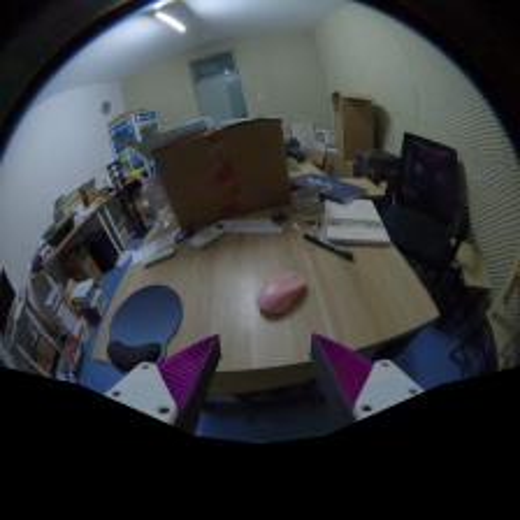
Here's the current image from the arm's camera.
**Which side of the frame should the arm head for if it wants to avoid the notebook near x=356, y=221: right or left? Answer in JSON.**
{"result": "left"}

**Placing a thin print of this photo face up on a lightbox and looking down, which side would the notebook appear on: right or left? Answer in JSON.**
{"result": "right"}

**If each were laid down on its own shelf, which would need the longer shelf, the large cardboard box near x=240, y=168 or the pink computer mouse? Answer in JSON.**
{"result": "the large cardboard box"}

